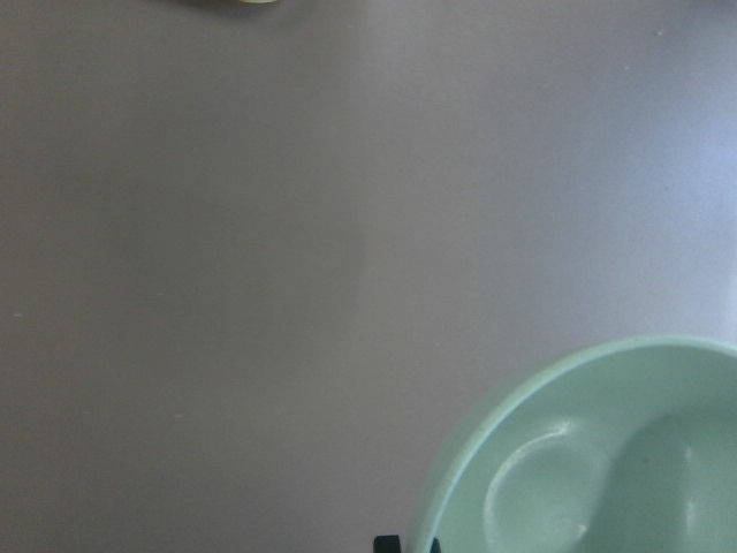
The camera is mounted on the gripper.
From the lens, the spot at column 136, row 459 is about 10 in away.
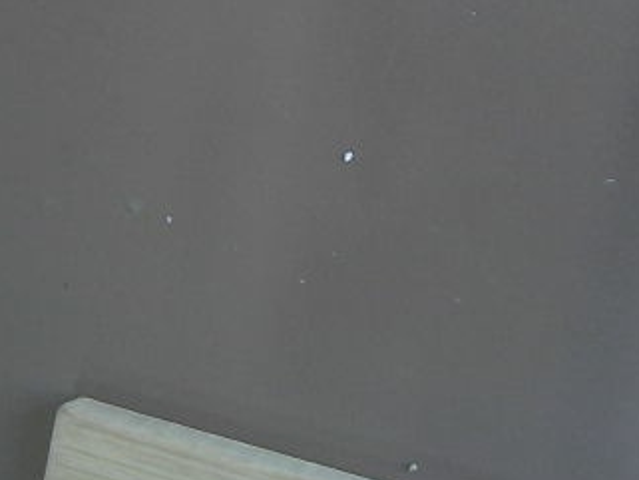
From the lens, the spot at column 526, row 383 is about 12 in away.
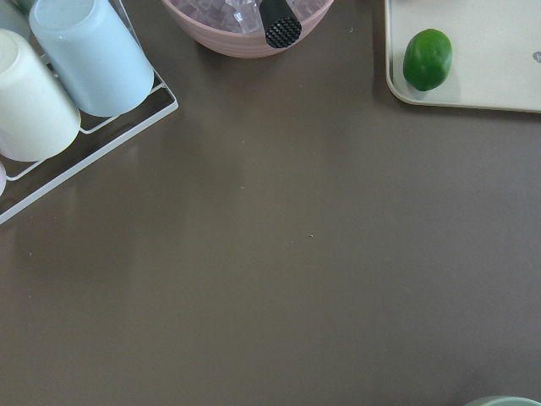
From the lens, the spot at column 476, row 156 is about 18 in away.
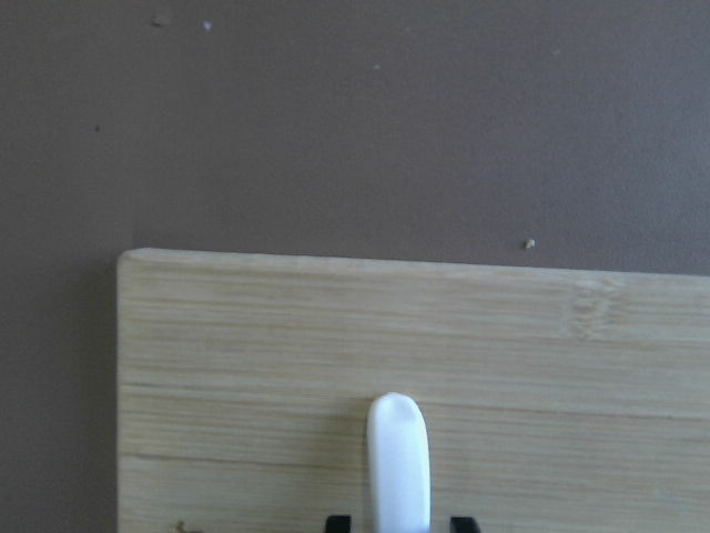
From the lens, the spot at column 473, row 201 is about 7 in away.
